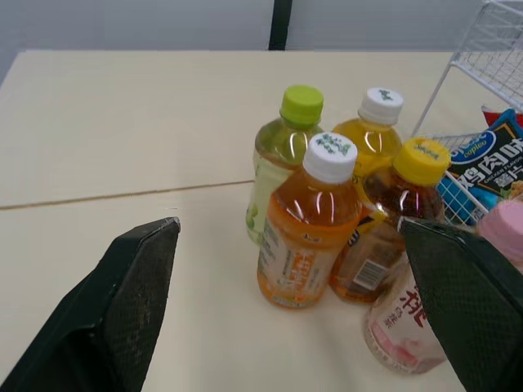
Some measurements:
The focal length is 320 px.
How far away from the viewer does the white-capped orange bottle seen at 306,237 sit (centimeters)? Answer in JSON.
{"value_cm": 20.4}

Give me the depth of the pink-capped bottle seen at 409,327. (Unit: centimeters) Answer in JSON.
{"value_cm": 21.0}

how wide the white-capped orange bottle seen at 306,237 is (centimeters)? Answer in JSON.
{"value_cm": 5.7}

